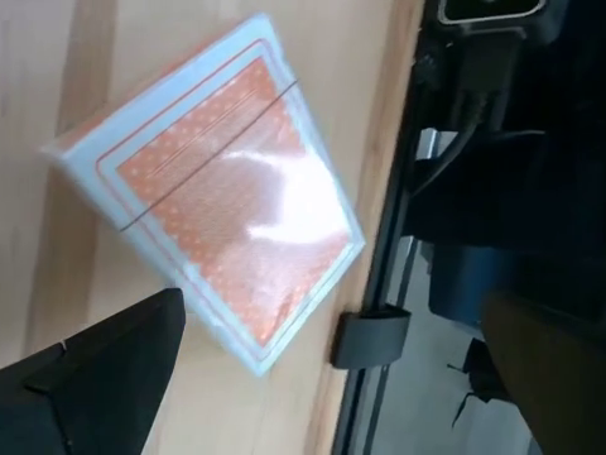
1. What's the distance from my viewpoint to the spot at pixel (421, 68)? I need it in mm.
Maybe 194 millimeters.
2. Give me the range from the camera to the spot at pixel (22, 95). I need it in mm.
Roughly 90 millimeters.
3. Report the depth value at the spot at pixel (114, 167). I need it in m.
Looks like 0.107 meters.
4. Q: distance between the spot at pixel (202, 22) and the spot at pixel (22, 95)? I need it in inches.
Close to 2.0 inches.
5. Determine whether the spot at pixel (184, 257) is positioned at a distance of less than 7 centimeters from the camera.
No.
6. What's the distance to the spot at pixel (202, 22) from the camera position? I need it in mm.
116 millimeters.
